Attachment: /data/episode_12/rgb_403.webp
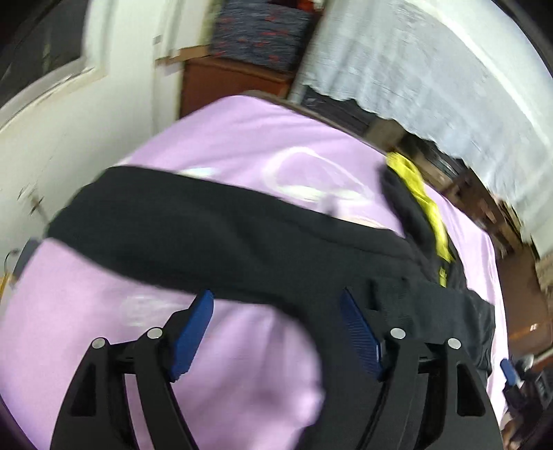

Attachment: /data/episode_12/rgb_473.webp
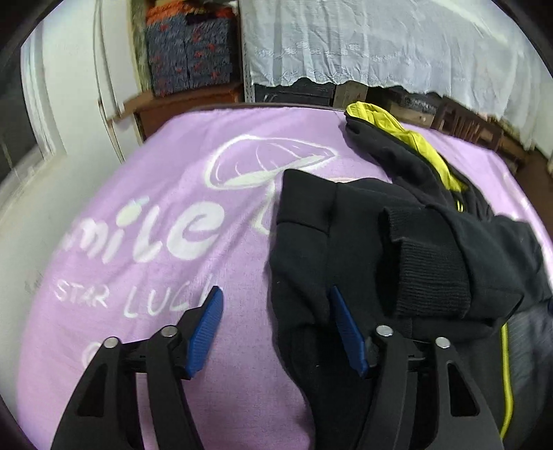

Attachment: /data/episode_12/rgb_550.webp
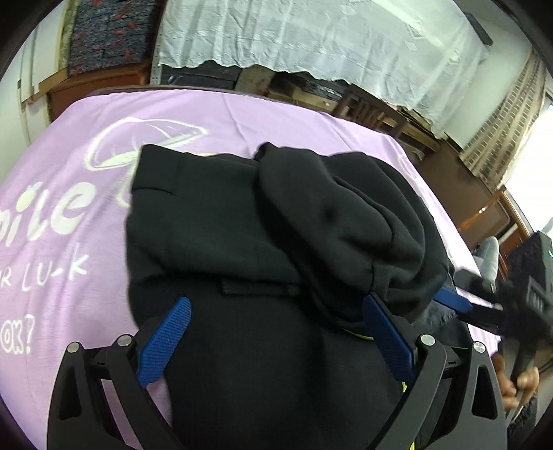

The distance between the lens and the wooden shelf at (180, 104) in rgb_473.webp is 33.3 inches.
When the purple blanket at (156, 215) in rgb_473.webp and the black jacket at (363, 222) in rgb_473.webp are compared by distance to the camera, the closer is the black jacket.
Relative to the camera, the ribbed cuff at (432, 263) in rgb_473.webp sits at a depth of 3.8 inches.
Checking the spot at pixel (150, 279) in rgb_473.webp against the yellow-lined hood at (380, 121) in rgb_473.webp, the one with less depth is the spot at pixel (150, 279) in rgb_473.webp.
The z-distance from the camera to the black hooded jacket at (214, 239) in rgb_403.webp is 6.5 inches.
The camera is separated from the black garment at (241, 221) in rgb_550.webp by 5.7 inches.
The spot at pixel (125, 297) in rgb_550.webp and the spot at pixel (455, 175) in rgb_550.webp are 67.2 inches apart.
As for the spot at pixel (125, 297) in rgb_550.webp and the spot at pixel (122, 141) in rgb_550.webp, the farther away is the spot at pixel (122, 141) in rgb_550.webp.
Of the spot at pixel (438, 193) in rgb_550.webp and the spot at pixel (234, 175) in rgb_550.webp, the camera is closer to the spot at pixel (234, 175) in rgb_550.webp.
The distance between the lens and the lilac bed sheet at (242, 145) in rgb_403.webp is 10.9 inches.
